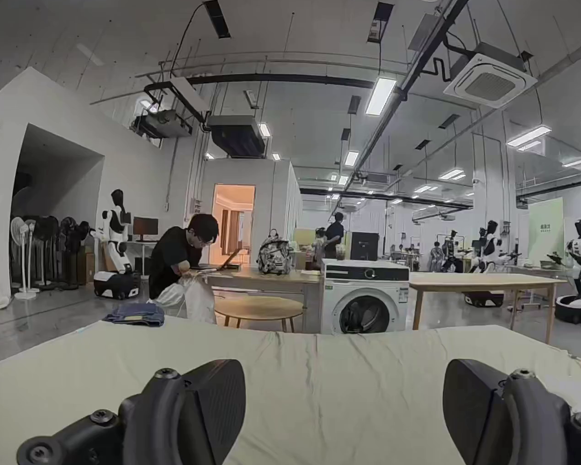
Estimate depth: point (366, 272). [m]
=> 1.633 m
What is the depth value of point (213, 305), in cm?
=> 182.7 cm
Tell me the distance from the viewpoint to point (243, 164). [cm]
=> 688.0 cm
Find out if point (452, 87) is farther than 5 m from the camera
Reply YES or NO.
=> NO
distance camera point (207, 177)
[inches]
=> 271.1 in
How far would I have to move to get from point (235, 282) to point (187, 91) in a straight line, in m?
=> 3.832 m
